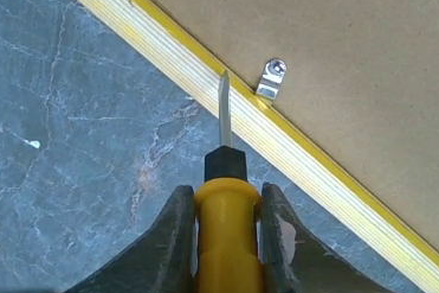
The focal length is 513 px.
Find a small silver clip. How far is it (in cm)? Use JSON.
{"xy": [272, 77], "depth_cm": 19.8}
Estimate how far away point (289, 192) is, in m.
0.242
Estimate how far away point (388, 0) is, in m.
0.176
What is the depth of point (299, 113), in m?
0.206
